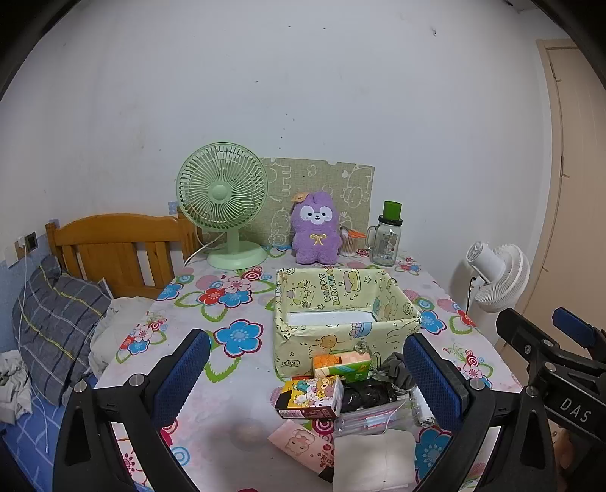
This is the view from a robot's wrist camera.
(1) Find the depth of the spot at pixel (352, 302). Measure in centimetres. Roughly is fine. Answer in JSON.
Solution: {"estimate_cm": 43}
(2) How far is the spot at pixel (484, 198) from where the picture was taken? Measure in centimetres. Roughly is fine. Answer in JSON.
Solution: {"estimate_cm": 73}
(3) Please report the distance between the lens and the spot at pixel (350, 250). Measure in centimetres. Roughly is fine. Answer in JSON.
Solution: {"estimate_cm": 71}
